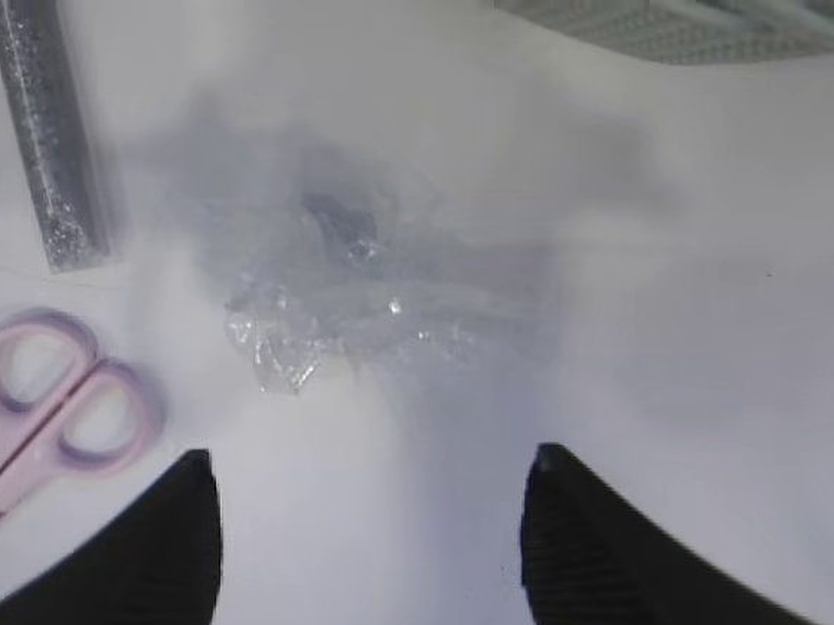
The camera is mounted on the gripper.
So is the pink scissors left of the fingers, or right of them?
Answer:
left
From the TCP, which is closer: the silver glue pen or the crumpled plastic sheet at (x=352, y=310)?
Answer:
the crumpled plastic sheet
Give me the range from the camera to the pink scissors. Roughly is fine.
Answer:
21 centimeters
